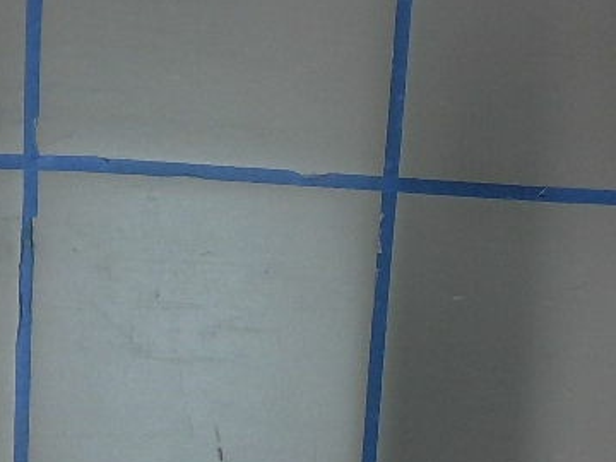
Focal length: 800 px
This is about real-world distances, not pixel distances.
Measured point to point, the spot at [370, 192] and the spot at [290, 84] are 9 cm apart.
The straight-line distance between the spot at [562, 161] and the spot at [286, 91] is 18 cm.
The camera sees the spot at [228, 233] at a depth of 53 cm.
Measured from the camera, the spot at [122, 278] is 53 cm away.
